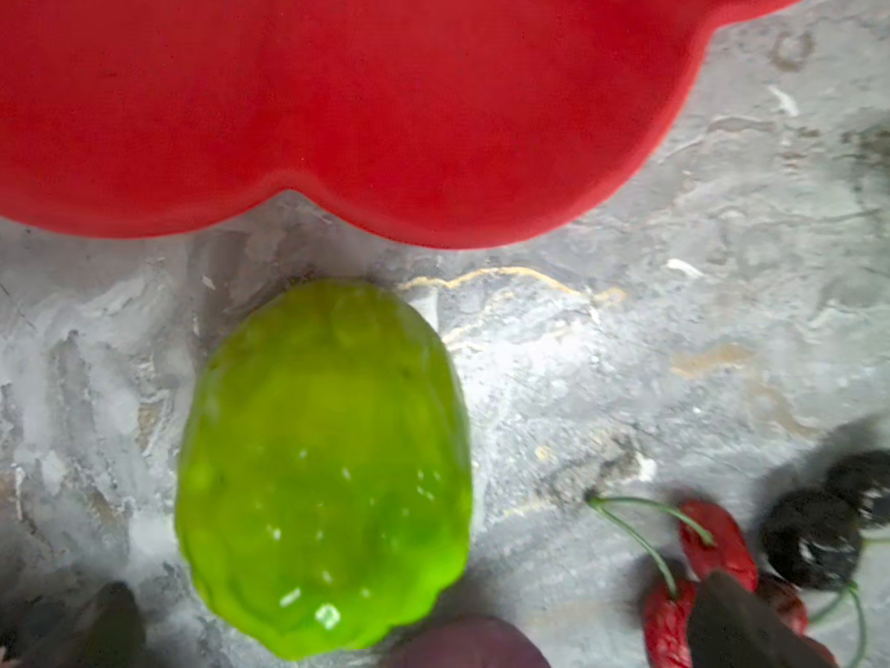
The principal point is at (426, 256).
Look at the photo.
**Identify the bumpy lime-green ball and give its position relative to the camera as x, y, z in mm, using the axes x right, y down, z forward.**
(-16, 32, 103)

